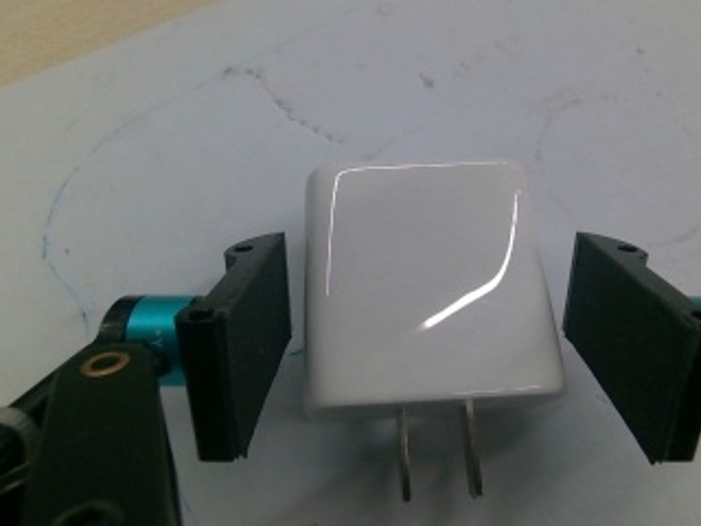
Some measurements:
**Which is further into the scene, the surface at <401, 117> or the surface at <430, 452>?**
the surface at <401, 117>

**Which is further into the scene, the charger at <432, 290> or the surface at <478, 126>?**
the surface at <478, 126>

**Which is further into the scene, the surface at <233, 172> or the surface at <520, 395>?**
the surface at <233, 172>

**Which is further into the scene, the surface at <178, 200> or the surface at <307, 496>?**
the surface at <178, 200>

